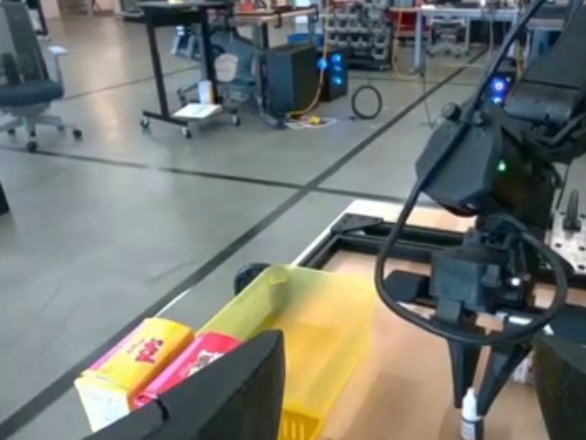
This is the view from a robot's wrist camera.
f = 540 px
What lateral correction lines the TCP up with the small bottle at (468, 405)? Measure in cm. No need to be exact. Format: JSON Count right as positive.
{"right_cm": 8}
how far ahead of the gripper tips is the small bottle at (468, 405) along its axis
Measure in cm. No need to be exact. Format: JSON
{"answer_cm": 27}
